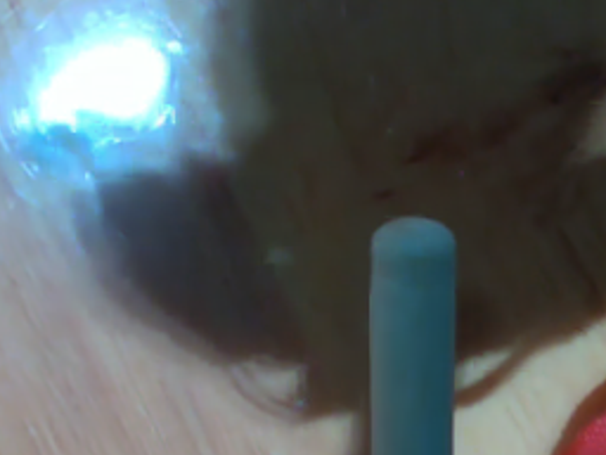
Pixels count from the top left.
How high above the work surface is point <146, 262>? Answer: 0.0 centimeters.
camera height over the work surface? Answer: 24.2 centimeters.
